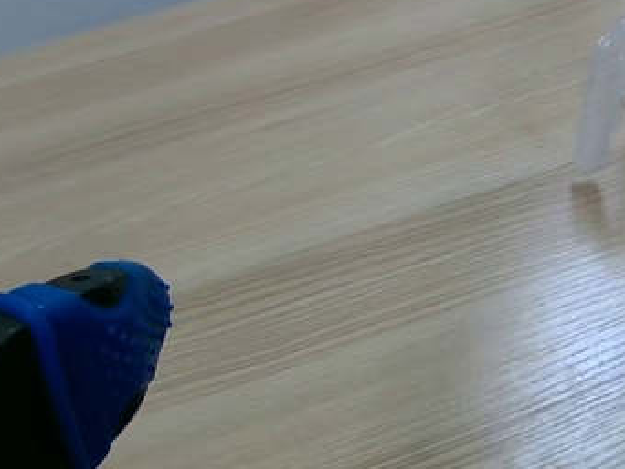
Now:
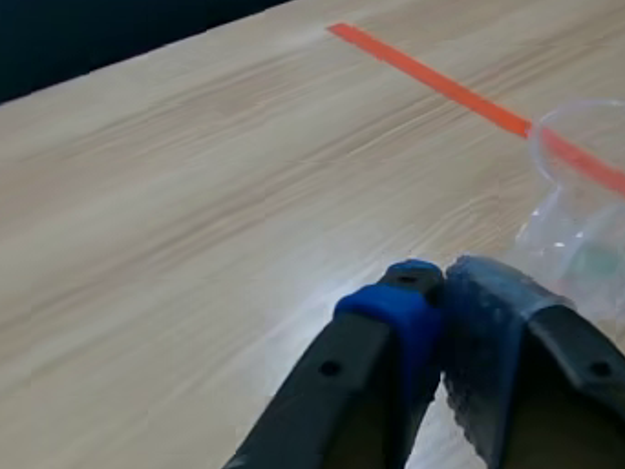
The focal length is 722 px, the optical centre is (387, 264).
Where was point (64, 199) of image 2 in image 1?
[318, 31]
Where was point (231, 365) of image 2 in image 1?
[392, 138]
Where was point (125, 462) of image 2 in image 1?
[305, 178]
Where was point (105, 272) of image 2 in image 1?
[329, 75]
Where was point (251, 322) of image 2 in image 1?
[416, 114]
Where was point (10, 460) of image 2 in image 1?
[239, 167]
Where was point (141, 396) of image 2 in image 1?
[327, 146]
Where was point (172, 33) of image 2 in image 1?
out of view
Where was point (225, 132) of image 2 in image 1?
out of view
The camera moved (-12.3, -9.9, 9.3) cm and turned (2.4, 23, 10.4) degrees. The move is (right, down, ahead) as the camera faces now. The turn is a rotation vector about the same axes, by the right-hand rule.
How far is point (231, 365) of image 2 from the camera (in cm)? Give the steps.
Same point in image 1: (392, 138)
Lens distortion: small
Without the rotation = (392, 138) rotated by (-2.4, -23, -10.4) degrees = (66, 189)
Disparity in y = 189 - 365 = -176 px
Pixels from centre = 189 - 264 = -75 px
Depth = (focal length × move down - pixels from centre × move ahead) / disparity = (722 × (-9.9) - (-75) × 9.3) / (-176) = (-7147.8 - (-697.5)) / (-176) = -6450.3 / (-176) = 36.6 cm
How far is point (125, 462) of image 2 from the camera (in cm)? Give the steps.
Same point in image 1: (305, 178)
Lens distortion: small
Without the rotation = (305, 178) rotated by (-2.4, -23, -10.4) degrees = (-33, 246)
Disparity in y = 246 - 462 = -216 px
Pixels from centre = 246 - 264 = -18 px
Depth = (focal length × move down - pixels from centre × move ahead) / disparity = (722 × (-9.9) - (-18) × 9.3) / (-216) = (-7147.8 - (-167.4)) / (-216) = -6980.4 / (-216) = 32.3 cm
